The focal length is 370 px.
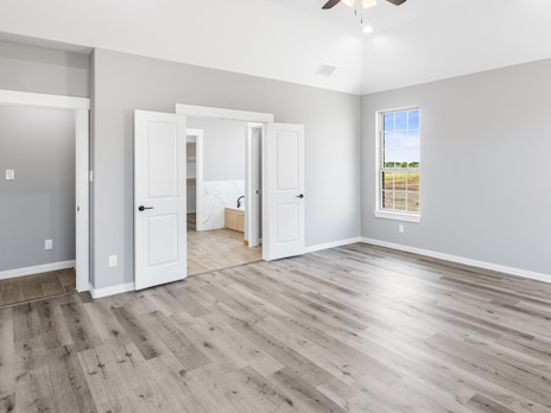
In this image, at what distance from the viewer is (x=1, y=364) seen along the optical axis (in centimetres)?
287

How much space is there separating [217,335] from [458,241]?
3.80m

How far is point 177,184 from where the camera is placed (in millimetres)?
4677

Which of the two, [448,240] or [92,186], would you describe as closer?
[92,186]

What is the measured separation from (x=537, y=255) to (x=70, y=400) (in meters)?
4.95

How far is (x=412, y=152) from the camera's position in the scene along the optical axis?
592 centimetres

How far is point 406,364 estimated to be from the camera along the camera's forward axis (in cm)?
258

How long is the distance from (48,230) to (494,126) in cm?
614

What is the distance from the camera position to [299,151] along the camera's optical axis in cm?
580

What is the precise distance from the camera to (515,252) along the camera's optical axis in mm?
4566

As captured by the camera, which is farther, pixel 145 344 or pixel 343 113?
pixel 343 113

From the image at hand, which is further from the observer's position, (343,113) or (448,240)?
(343,113)

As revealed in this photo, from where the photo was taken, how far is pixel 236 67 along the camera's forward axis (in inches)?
200

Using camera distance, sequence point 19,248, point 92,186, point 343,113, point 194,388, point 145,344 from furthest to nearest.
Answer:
point 343,113 > point 19,248 > point 92,186 > point 145,344 > point 194,388

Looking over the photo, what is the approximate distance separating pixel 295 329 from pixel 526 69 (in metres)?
4.18

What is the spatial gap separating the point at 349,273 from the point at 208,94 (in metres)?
2.99

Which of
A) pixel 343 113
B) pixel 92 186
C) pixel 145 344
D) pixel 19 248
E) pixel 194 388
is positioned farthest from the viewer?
pixel 343 113

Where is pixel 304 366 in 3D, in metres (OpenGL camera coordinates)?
(0.21, -1.14, -2.64)

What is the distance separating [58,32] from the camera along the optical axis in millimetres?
3905

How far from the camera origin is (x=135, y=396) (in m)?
2.39

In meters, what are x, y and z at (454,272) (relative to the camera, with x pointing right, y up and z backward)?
(2.38, -0.88, -4.75)

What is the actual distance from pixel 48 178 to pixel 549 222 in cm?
642

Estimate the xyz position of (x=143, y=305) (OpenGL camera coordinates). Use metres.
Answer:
(-1.35, -1.03, -3.99)
